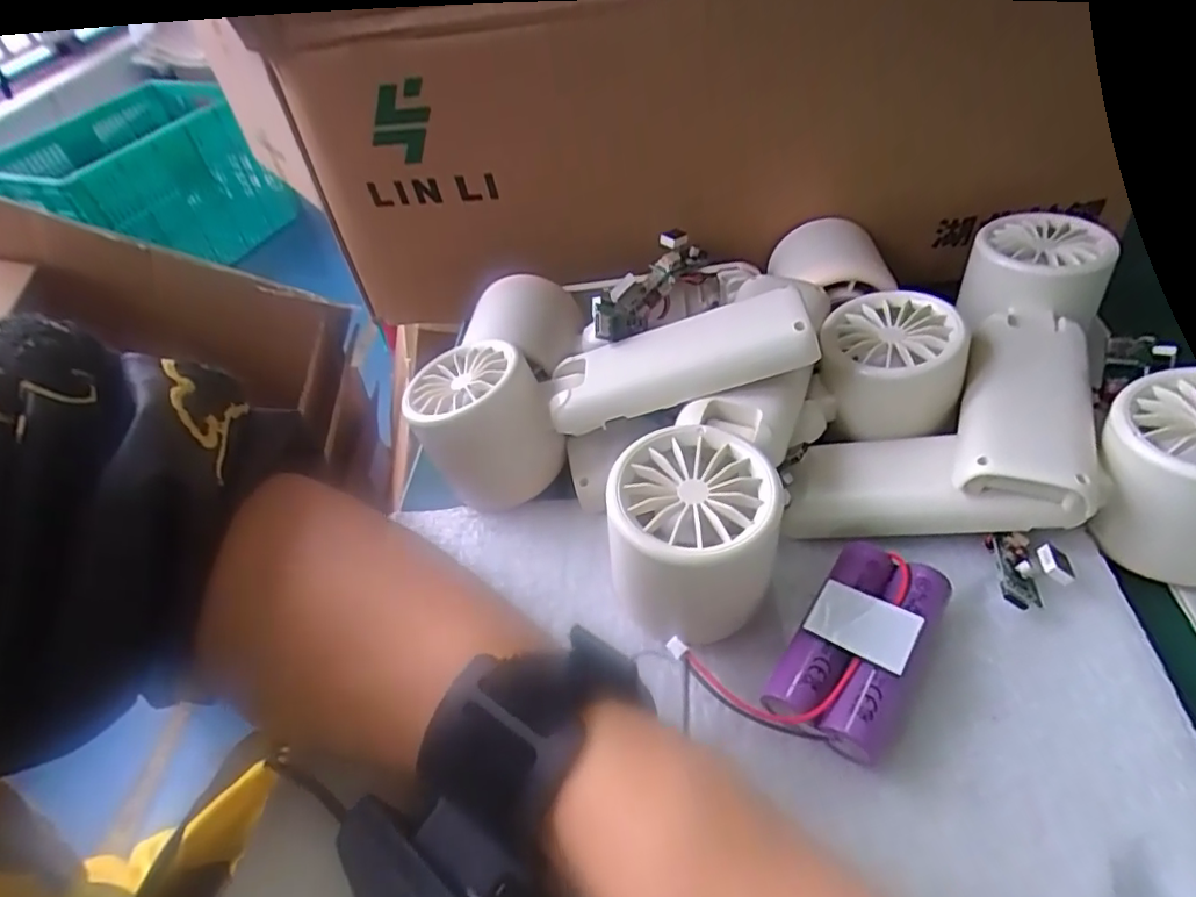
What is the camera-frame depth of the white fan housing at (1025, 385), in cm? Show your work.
Edges: (1040, 212), (1021, 495)
Actual size parallel to the image plane ≈ 11.8 cm
Size in pixels = sqrt((1040 - 1021)^2 + (495 - 212)^2) = 284 px
Focal length ≈ 670 px
Depth = focal length * actual size / size in pixels = 670 * 11.8 / 284 = 27.8 cm
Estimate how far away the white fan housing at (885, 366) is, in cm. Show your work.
Edges: (820, 365), (967, 365)
Actual size parallel to the image plane ≈ 6.1 cm
Size in pixels = 967 - 820 = 147 px
Depth = focal length * actual size / size in pixels = 670 * 6.1 / 147 = 27.8 cm
